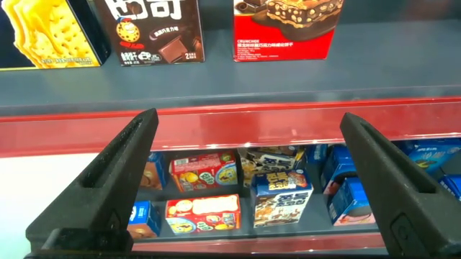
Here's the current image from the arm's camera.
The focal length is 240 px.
Longest visible extent of the red box at (197, 215) (metres)? No need to be exact. Leave out the unit.
0.15

What distance is there between the brown chocolate-biscuit box at (153, 26) and the red box at (197, 215) (metres)? No need to be exact. Leave out the unit.
0.38

